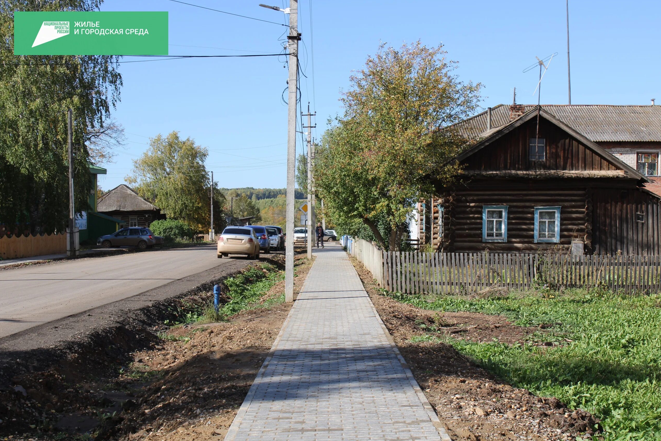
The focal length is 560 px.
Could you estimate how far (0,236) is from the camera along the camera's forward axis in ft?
101

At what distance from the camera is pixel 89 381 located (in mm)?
7713

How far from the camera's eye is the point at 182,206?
219 feet

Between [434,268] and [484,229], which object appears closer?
[434,268]

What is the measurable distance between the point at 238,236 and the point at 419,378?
22.7 meters

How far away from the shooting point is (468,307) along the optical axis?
13.3 meters

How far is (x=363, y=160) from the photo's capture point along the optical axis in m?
20.5

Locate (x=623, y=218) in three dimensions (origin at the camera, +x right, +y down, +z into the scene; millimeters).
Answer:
(11354, -81, 21815)

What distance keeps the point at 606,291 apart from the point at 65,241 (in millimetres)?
30240

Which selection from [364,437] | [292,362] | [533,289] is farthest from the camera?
[533,289]

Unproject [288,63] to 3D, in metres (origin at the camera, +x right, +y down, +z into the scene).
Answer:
(-0.99, -3.75, 13.42)

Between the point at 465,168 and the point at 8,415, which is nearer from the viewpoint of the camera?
the point at 8,415

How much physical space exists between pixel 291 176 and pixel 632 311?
8.22 metres

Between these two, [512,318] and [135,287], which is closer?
[512,318]

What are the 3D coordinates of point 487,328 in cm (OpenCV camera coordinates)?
(292, 200, 1046)

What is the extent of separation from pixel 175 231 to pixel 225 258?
26318mm

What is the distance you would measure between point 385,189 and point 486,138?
4192mm

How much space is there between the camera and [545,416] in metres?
5.24

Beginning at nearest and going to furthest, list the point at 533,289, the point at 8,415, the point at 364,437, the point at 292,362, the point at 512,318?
the point at 364,437 → the point at 8,415 → the point at 292,362 → the point at 512,318 → the point at 533,289

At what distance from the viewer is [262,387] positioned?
6.12 m

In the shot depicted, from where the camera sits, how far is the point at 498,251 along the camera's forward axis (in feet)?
70.9

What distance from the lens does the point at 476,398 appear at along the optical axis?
568cm

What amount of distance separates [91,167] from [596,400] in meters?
45.2
